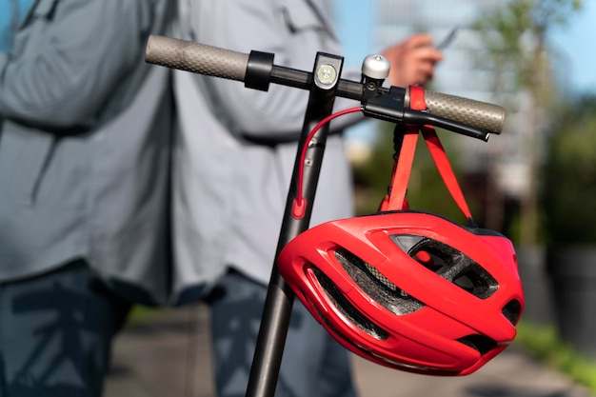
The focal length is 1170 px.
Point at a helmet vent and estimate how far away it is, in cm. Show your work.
Position in the image: (448, 264)
Edge pixels: (394, 234), (495, 290)
Size in pixels = sqrt((495 - 394)^2 + (290 - 234)^2) = 115 px
Physical size ≈ 13.0 cm
Depth = focal length * physical size / size in pixels = 1170 * 13.0 / 115 = 132.3 cm
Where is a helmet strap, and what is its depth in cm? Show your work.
Position in the image: (408, 159)
Edge pixels: (409, 87), (470, 225)
Size in pixels = sqrt((470 - 409)^2 + (225 - 87)^2) = 151 px
Physical size ≈ 17.9 cm
Depth = focal length * physical size / size in pixels = 1170 * 17.9 / 151 = 138.7 cm
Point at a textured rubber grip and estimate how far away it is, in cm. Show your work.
Position in the image: (196, 57)
Edge pixels: (146, 48), (246, 68)
Size in pixels = sqrt((246 - 146)^2 + (68 - 48)^2) = 102 px
Physical size ≈ 12.2 cm
Depth = focal length * physical size / size in pixels = 1170 * 12.2 / 102 = 139.9 cm
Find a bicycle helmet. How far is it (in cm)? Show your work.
Position in the image: (408, 278)
Edge pixels: (308, 229), (514, 329)
Size in pixels = sqrt((514 - 308)^2 + (329 - 229)^2) = 229 px
Physical size ≈ 25.7 cm
Depth = focal length * physical size / size in pixels = 1170 * 25.7 / 229 = 131.3 cm
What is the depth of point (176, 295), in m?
1.86
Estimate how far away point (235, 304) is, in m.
1.82
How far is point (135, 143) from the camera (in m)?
1.82
